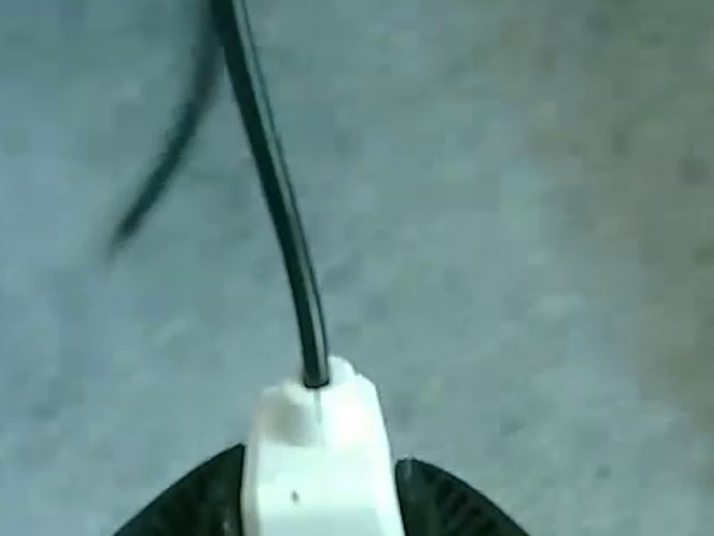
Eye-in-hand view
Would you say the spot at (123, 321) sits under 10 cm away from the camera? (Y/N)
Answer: N
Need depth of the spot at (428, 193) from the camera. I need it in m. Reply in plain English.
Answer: From the viewpoint of this photo, the spot at (428, 193) is 0.223 m away.
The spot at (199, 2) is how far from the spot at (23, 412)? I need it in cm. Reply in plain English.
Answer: As the crow flies, the spot at (23, 412) to the spot at (199, 2) is 10.7 cm.
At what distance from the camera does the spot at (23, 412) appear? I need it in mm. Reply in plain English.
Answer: The depth of the spot at (23, 412) is 186 mm.
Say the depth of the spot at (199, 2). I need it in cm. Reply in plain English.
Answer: Seen from the camera, the spot at (199, 2) lies at a depth of 19.1 cm.
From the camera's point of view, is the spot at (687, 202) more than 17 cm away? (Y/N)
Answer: Y
